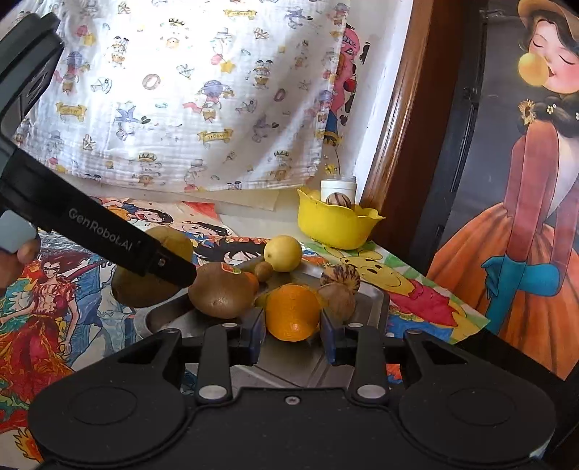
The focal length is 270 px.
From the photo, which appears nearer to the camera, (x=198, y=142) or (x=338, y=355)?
(x=338, y=355)

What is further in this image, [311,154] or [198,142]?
[311,154]

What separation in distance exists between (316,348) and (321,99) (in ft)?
1.91

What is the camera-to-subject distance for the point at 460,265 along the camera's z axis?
699 millimetres

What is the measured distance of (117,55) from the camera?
0.33m

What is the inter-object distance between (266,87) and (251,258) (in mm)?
362

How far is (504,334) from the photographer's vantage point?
0.56m

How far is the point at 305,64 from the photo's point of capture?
1.779 ft

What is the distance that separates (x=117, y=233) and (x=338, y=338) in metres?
0.10

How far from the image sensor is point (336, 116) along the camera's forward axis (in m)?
0.66

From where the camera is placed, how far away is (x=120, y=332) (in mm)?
189

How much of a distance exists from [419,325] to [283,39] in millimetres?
598

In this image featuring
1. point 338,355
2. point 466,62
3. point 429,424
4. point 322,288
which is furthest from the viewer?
point 466,62

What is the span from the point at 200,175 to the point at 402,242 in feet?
2.08

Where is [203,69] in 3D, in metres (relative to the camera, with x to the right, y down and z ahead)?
(-0.169, -0.347, 0.417)

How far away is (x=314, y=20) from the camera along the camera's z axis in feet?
1.54

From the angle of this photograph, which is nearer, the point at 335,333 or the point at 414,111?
the point at 335,333

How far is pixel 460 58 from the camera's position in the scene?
0.63 m

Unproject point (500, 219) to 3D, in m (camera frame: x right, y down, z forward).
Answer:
(0.589, -0.087, 0.596)

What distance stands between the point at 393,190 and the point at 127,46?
723mm

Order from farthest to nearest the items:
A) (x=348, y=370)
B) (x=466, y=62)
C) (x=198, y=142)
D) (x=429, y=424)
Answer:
(x=466, y=62) → (x=198, y=142) → (x=348, y=370) → (x=429, y=424)

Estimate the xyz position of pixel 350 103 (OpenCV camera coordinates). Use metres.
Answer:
(0.163, -0.410, 0.671)

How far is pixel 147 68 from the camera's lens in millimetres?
365
